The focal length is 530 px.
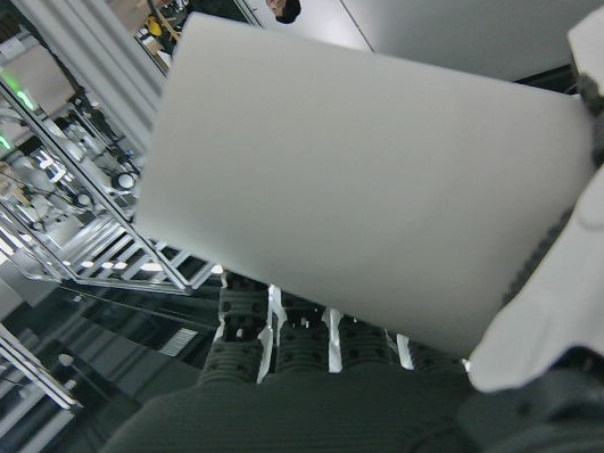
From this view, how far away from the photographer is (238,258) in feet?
0.439

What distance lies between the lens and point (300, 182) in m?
0.115

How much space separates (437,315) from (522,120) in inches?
1.79

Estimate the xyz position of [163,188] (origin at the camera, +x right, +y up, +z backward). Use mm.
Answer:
(-33, 9, -127)

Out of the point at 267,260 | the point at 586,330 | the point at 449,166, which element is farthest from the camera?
the point at 267,260

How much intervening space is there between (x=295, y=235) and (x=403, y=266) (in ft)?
0.082

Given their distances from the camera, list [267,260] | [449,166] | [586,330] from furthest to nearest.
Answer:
1. [267,260]
2. [449,166]
3. [586,330]

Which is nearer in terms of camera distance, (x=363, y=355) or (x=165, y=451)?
(x=165, y=451)

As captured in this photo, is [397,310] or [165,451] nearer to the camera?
[165,451]

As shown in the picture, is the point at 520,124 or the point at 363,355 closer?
the point at 520,124

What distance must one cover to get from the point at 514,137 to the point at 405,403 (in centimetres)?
5.7

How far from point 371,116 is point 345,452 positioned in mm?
67

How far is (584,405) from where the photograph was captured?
0.065 metres

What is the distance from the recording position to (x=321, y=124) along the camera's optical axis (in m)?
0.114

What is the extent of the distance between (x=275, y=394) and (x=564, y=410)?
0.045m

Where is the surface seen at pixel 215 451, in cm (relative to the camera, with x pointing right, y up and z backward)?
(-1.3, -3.3, -7.8)

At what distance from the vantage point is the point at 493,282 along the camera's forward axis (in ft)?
0.358

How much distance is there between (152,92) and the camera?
0.566m

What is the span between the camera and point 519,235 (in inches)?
4.15

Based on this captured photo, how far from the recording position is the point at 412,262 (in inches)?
4.38

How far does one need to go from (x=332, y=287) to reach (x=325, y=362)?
0.093 feet

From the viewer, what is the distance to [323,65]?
119mm

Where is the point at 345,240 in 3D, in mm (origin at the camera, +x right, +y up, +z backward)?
(9, -3, -115)
